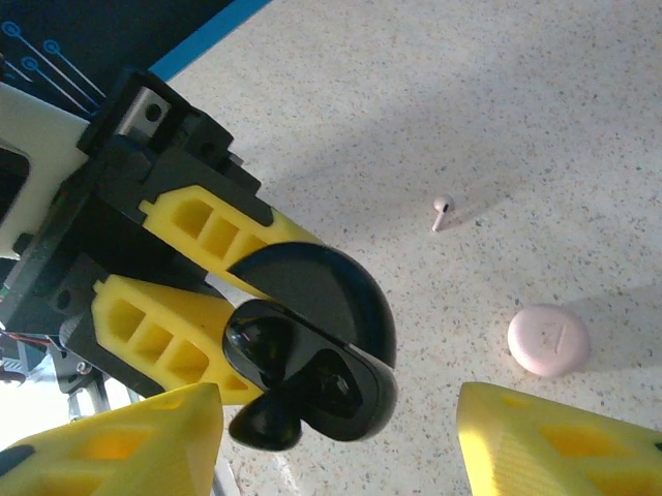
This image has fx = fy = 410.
Query: Relative to where the hand is now, is the earbud at (445,204) left or right? Tell me briefly.
Result: Measured against the claw, the earbud at (445,204) lies right.
Query: Advance the TCP 170 millimeters along its approach direction: would it remain short of the earbud at (445,204)?
Result: Yes
